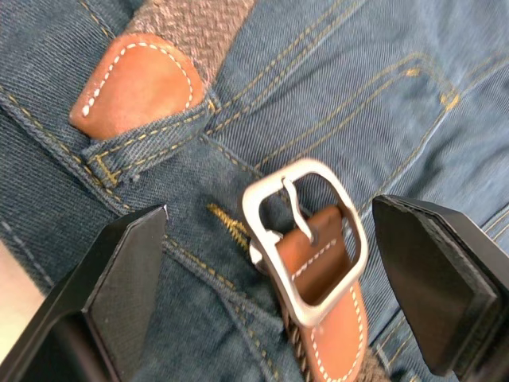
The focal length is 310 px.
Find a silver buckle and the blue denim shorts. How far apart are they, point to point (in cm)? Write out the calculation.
Silver buckle: at (306, 314), depth ≈ 10.2 cm
Blue denim shorts: at (387, 91), depth ≈ 15.3 cm
Gap across the image ≈ 10.2 cm
Depth gap = 15.3 - 10.2 = 5.1 cm
Distance = sqrt(gap across the image^2 + depth gap^2) = sqrt(10.2^2 + 5.1^2) = 11.4 cm
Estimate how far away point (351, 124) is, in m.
0.142
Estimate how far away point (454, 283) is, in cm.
6.2
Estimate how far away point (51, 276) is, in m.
0.090
